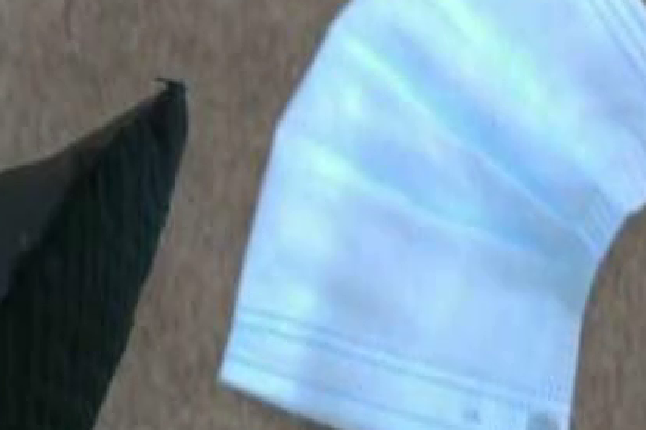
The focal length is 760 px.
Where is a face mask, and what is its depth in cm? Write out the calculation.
Location: (496, 104)
Endpoints: (303, 82), (621, 222)
Apparent size = √((621 - 303)² + (222 - 82)²) = 347 px
Actual size ≈ 9.0 cm
Distance from the camera = focal length · actual size / apparent size = 760 · 9.0 / 347 = 19.7 cm
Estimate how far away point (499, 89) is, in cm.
19.7
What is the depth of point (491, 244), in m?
0.194
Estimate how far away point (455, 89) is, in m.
0.197
